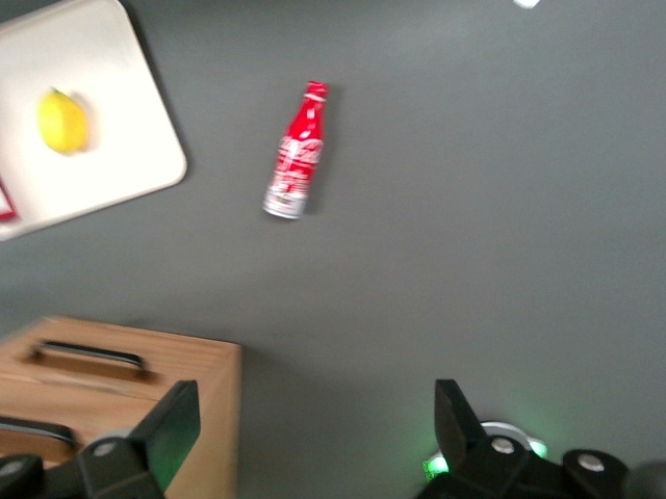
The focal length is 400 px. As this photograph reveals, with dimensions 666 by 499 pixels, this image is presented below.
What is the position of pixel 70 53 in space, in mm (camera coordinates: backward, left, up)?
(-554, 373, 275)

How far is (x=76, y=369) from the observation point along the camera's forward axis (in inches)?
21.61

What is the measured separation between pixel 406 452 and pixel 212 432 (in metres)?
0.346

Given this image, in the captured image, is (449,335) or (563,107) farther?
(449,335)

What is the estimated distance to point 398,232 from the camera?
602 mm

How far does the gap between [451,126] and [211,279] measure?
0.428m

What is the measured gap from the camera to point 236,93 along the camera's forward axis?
56.0 cm

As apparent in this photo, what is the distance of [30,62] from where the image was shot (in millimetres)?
560

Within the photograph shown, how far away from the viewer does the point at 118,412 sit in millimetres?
483

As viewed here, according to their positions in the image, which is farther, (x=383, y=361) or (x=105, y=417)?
(x=383, y=361)

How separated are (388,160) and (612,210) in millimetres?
332

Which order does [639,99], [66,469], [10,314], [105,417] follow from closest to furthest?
1. [66,469]
2. [105,417]
3. [639,99]
4. [10,314]

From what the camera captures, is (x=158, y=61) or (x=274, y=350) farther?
(x=274, y=350)

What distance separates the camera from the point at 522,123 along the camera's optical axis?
21.61 inches

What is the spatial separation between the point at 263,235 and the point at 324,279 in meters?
0.115

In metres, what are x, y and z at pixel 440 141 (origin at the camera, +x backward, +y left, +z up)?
(-0.563, -0.145, 0.152)

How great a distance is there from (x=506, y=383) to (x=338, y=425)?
29.4 centimetres

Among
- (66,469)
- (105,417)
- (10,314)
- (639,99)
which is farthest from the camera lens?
(10,314)

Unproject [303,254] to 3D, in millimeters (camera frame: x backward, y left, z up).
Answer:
(-619, 53, -6)

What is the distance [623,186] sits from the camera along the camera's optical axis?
22.21 inches

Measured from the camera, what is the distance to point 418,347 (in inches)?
25.65

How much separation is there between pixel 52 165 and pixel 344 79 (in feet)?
1.492

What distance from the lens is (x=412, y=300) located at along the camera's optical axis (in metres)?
0.630
